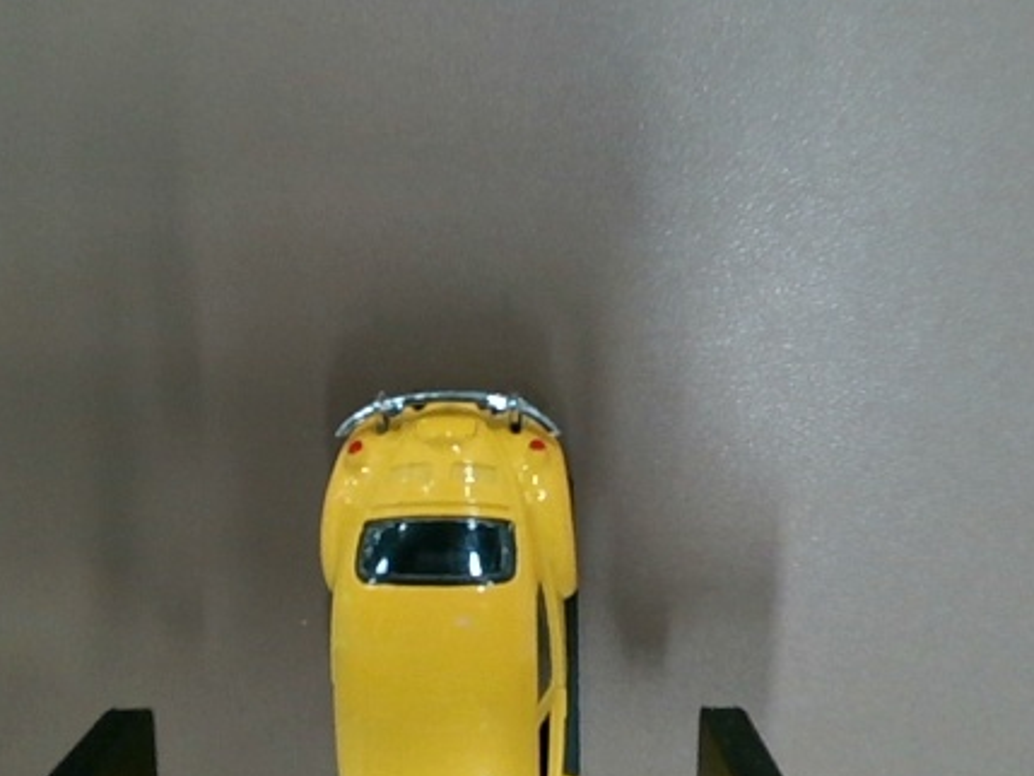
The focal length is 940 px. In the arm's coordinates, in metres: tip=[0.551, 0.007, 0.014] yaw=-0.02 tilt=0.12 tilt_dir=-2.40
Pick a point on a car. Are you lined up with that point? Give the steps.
Car: at (454, 680)
Where the gripper would land: (428, 727)
Offset right in the picture ≈ 0.006 m
Offset up in the picture ≈ 0.015 m
Picture right, in the arm's axes = (cos(yaw), sin(yaw)) = (cos(-0.02), sin(-0.02)) = (1.000, -0.020)
Picture up, in the arm's axes = (-sin(yaw), cos(yaw)) = (0.020, 1.000)
Move = offset right × picture right + offset up × picture up = 0.006 × (1.000, -0.020) + 0.015 × (0.020, 1.000) = (0.006, 0.015) m
Goal = tip + move = (0.551, 0.007) + (0.006, 0.015) = (0.557, 0.022) m
Distance to move = √(0.006² + 0.015²) = 0.016 m
Lined up (within 0.02 m)? 0.016 < 0.02, so yes
